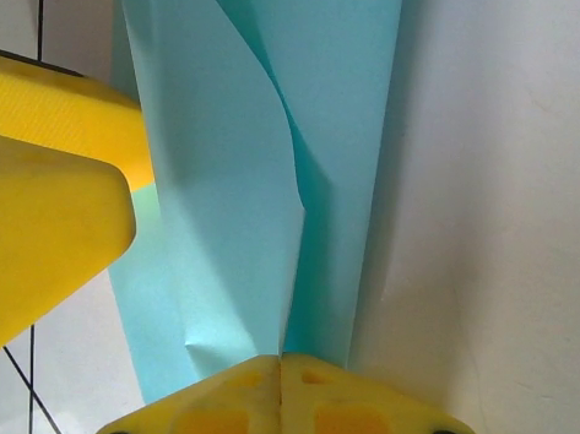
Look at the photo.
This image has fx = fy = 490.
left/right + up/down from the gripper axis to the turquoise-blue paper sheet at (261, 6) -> The gripper should go 0.3 cm left and 6.5 cm up.
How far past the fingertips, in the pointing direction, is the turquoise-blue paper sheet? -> I'd say 3.1 cm.
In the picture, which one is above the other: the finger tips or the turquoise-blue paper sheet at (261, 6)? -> The turquoise-blue paper sheet at (261, 6) appears above the finger tips in the picture.
